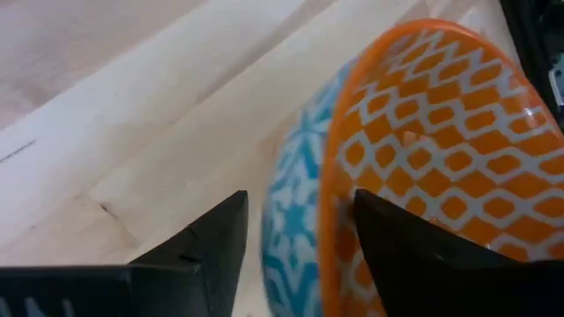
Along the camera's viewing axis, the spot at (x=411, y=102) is 15.8 cm out.
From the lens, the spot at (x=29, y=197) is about 14.1 cm away.
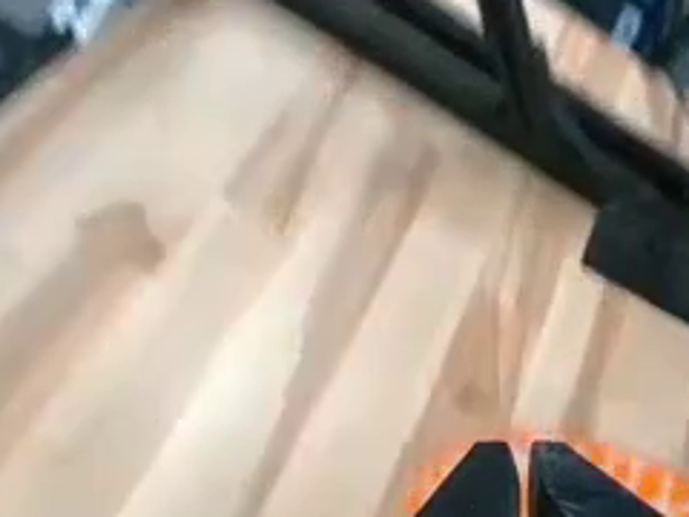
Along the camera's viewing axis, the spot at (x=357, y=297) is 45.8 cm out.
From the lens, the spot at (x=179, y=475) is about 36.8 cm away.
